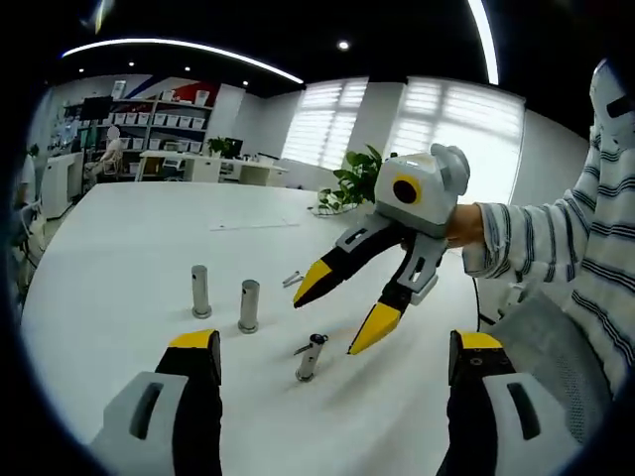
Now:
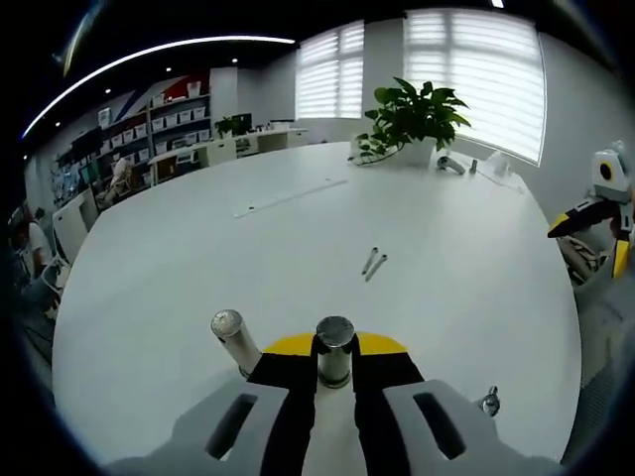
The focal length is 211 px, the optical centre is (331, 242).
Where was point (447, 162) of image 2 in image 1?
hidden
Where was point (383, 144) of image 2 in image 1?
[339, 201]
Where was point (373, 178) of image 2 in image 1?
[322, 227]
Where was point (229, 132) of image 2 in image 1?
[218, 152]
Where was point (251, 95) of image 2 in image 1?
[248, 122]
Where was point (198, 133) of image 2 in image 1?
[191, 143]
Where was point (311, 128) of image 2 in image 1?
[291, 170]
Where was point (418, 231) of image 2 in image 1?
hidden
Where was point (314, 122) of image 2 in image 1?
[296, 165]
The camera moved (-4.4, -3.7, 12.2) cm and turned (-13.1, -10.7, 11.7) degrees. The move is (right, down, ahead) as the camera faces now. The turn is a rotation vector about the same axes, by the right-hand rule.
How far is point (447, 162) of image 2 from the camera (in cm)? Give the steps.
Same point in image 1: hidden, so can't triangulate
Depth by eye ≈ 73.5 cm
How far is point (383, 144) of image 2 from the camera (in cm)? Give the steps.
Same point in image 1: (339, 201)
Lens distortion: too large to triangulate
Depth by eye ≈ 66.7 cm
